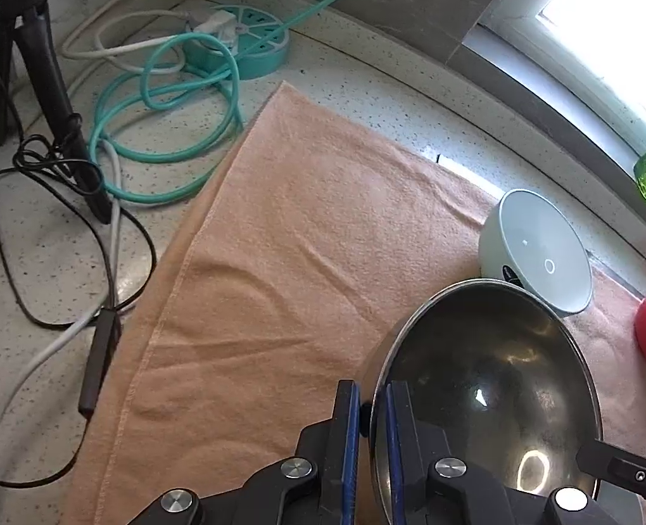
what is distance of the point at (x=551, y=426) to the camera Estimated at 16.8 centimeters.
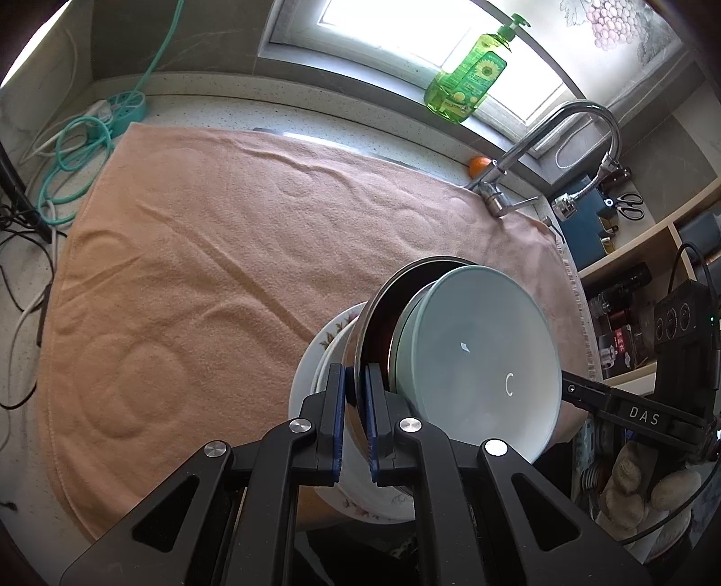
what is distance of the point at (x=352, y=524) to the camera Estimated at 19.4 centimeters.
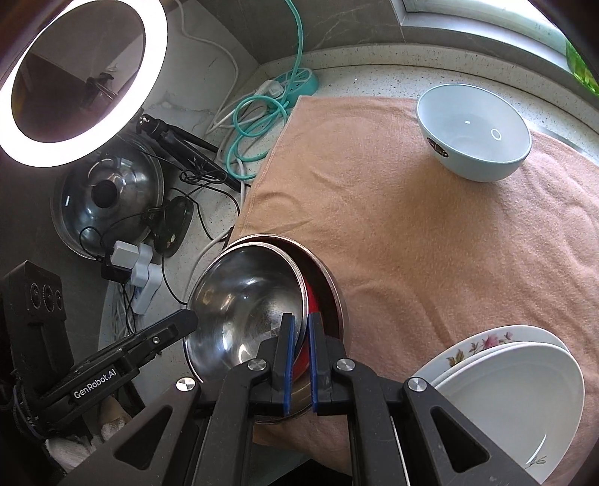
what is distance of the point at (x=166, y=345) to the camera Estimated at 13.8 centimeters.
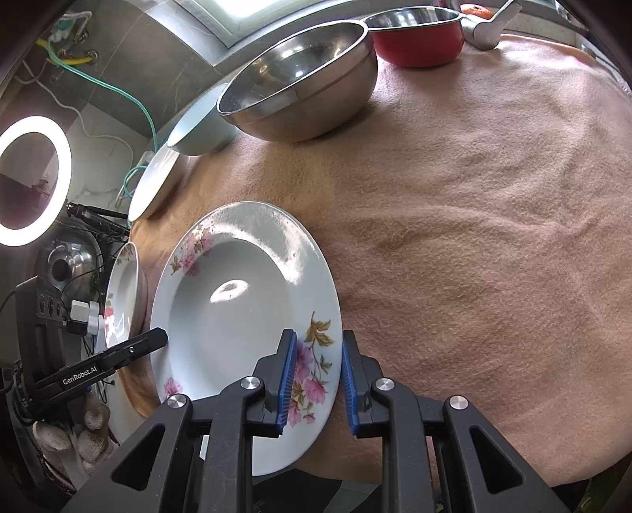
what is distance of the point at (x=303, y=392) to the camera Estimated at 11.3 centimeters.
